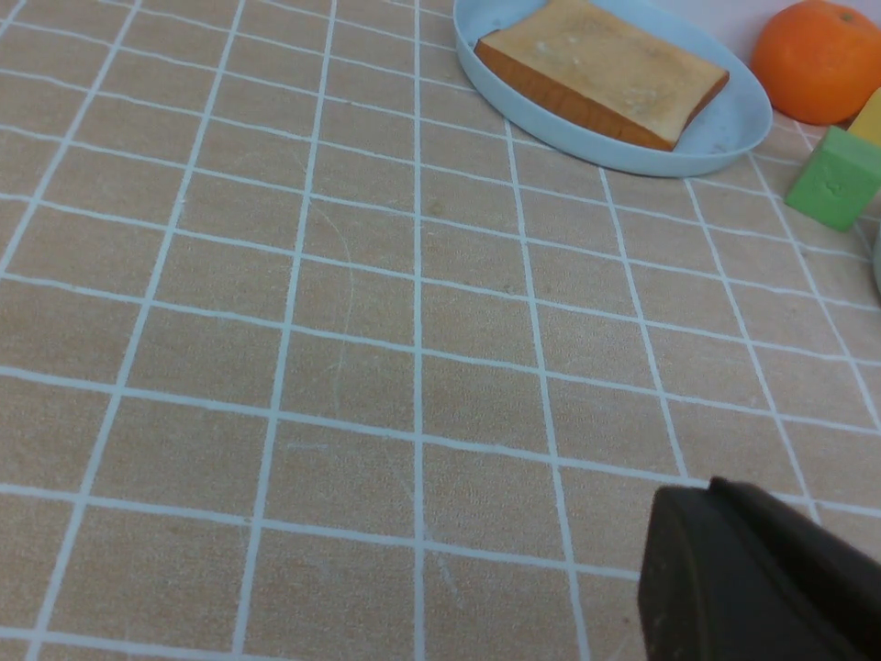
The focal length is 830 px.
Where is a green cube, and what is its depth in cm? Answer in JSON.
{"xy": [838, 184], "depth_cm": 42.1}
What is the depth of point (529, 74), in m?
0.42
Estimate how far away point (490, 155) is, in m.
0.40
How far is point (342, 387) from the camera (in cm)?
28.1
